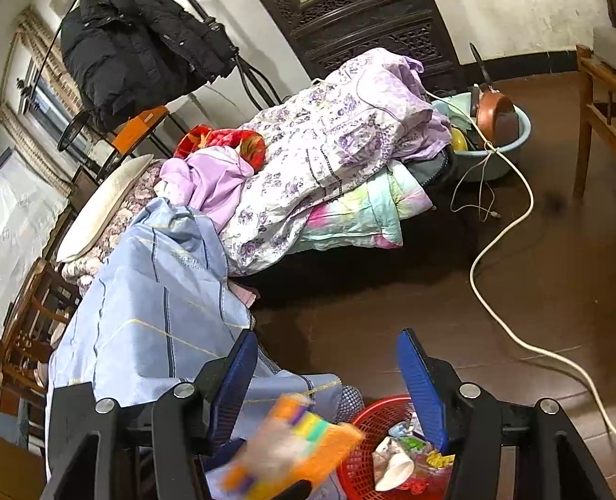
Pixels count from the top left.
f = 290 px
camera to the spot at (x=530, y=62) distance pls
858 millimeters.
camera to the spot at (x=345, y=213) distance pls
524 millimeters.
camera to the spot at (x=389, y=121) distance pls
419 millimeters.
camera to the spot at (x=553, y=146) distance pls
650 millimeters.
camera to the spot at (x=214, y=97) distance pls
1335 millimeters.
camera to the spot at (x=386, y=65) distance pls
430 millimeters.
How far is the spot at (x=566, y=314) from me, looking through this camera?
417 millimeters.
